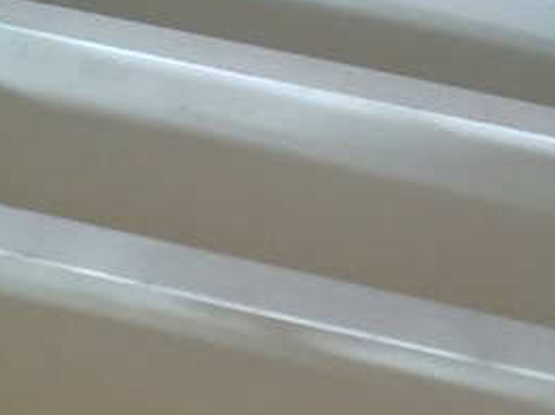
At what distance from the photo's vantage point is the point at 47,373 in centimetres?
22.4

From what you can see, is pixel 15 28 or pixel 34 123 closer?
pixel 15 28

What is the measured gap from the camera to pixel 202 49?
0.225m

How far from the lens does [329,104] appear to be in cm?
21.9

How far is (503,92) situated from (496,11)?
0.031 metres

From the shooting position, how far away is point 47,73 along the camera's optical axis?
23.8cm

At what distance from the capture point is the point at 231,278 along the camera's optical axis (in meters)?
0.184

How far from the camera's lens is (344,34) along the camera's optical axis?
280 mm

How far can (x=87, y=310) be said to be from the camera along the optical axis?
0.195m

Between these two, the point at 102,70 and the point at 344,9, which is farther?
the point at 344,9

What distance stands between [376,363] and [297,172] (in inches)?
3.01

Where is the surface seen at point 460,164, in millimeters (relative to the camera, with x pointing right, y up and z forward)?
(50, 12, 221)

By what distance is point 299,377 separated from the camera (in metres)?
0.194

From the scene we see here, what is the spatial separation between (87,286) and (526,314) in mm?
142

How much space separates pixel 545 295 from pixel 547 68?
76 mm

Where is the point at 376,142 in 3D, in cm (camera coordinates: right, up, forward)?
(2.7, 1.8, 22.4)

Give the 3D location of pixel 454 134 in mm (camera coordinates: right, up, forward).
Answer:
(47, 19, 214)

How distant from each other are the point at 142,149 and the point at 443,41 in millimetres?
106

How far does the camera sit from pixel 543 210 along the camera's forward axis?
22.4 centimetres

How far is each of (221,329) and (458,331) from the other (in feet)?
0.172
